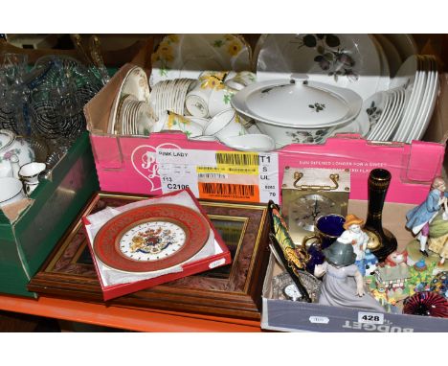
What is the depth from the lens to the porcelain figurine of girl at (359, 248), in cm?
79.6
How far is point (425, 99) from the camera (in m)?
0.985
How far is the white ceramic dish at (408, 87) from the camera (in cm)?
103.7
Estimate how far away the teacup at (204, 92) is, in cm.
122.8
